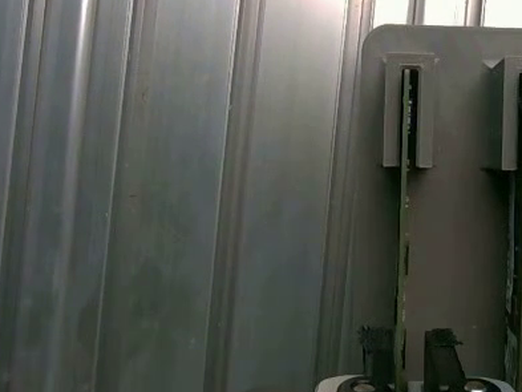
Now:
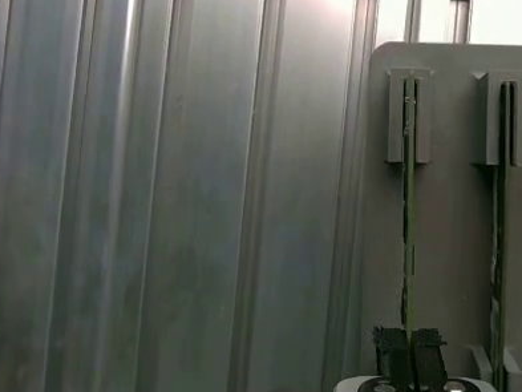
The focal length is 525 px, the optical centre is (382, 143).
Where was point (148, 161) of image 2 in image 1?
[106, 164]
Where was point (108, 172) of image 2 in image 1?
[60, 176]
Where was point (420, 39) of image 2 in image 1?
[425, 21]
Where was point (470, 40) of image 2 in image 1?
[484, 23]
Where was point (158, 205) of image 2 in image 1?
[119, 215]
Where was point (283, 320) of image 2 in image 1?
[264, 351]
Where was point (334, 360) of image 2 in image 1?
out of view
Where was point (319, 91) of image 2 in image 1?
[306, 82]
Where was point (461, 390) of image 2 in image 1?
on the gripper
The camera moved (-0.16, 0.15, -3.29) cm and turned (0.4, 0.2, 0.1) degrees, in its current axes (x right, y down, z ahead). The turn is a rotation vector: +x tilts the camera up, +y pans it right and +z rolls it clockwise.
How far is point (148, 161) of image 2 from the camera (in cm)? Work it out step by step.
Same point in image 1: (106, 164)
Lens distortion: small
Corrected for the turn = (106, 164) rotated by (-0.4, -0.2, -0.1) degrees = (104, 168)
Shift in x = 104 - 148 = -44 px
Pixels from centre = 104 - 382 = -278 px
Depth = (focal length * move right - pixels from centre * move ahead) / shift = (525 * (-0.16) - (-278) * (-3.29)) / (-44) = (-84 - 914.62) / (-44) = -998.62 / (-44) = 22.7 cm
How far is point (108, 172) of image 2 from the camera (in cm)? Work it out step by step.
Same point in image 1: (60, 176)
Lens distortion: small
Corrected for the turn = (60, 176) rotated by (-0.4, -0.2, -0.1) degrees = (57, 180)
Shift in x = 57 - 108 = -51 px
Pixels from centre = 57 - 382 = -325 px
Depth = (focal length * move right - pixels from centre * move ahead) / shift = (525 * (-0.16) - (-325) * (-3.29)) / (-51) = (-84 - 1069.25) / (-51) = -1153.25 / (-51) = 22.6 cm
